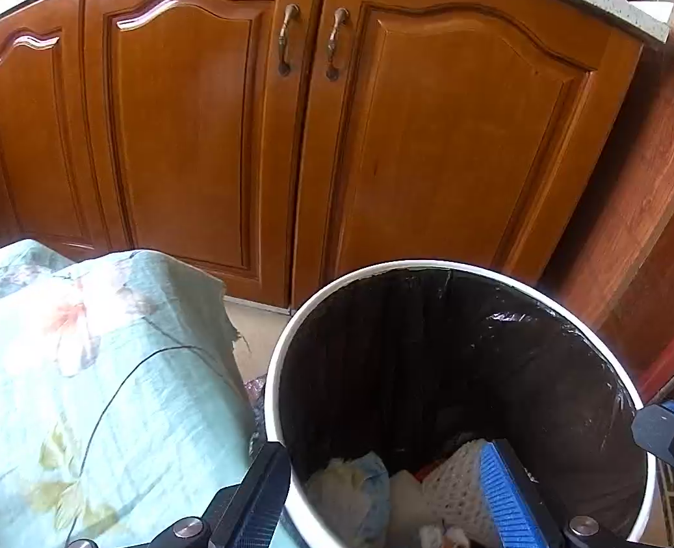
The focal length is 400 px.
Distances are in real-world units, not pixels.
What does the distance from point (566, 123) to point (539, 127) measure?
0.042 metres

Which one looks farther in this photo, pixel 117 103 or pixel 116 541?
pixel 117 103

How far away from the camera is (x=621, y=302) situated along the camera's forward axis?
52.8 cm

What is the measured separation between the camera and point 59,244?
2.989 ft

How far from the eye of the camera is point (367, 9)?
0.472 metres

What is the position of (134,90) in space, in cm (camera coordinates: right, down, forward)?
(-36.5, -34.3, 61.2)

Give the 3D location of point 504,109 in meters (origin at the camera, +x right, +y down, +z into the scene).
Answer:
(0.228, -0.244, 0.513)

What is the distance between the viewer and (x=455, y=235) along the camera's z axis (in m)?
0.664

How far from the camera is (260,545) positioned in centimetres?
7.9

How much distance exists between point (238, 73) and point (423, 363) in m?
0.531

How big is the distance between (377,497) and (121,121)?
29.86 inches

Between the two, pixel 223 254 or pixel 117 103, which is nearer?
pixel 117 103

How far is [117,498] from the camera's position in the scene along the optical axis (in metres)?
0.142

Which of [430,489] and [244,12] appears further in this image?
[244,12]

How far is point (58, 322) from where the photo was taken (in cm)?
22.0

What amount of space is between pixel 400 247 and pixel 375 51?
1.117ft

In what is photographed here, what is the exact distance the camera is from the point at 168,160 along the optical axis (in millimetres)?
694

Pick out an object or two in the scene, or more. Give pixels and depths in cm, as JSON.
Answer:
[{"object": "cloth-covered desk", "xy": [55, 396], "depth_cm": 17.9}, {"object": "bin", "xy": [465, 422], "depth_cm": 26.4}]
